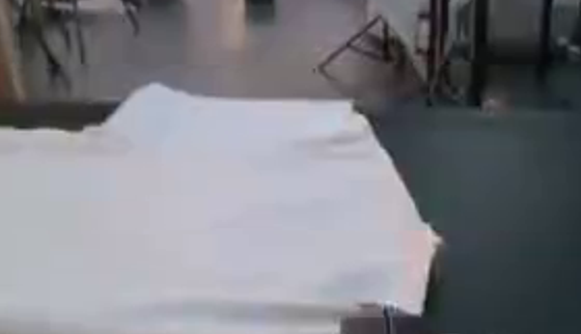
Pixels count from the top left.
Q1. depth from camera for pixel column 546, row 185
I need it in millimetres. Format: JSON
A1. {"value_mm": 421}

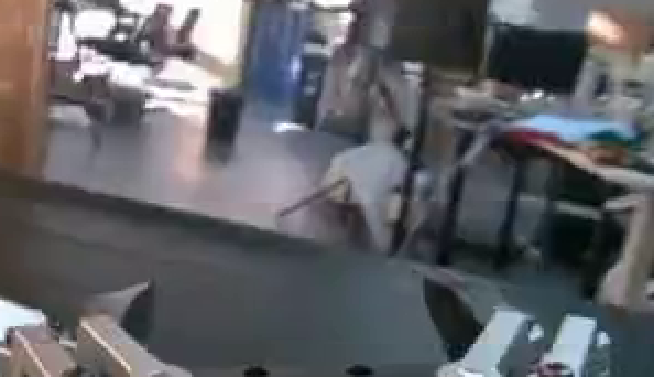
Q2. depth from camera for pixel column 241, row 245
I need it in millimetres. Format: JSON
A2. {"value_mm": 594}

